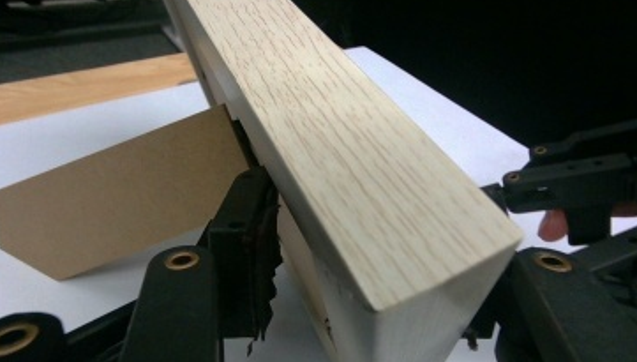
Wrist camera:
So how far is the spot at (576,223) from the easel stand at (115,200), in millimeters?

Just about 235 mm.

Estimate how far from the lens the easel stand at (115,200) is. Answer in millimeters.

Approximately 201 mm.

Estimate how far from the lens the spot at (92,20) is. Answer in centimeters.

Around 173 cm.

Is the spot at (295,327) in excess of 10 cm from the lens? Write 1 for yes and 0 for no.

1

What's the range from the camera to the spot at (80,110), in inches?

Roughly 13 in.

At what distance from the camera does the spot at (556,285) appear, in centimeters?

That's 6 cm.

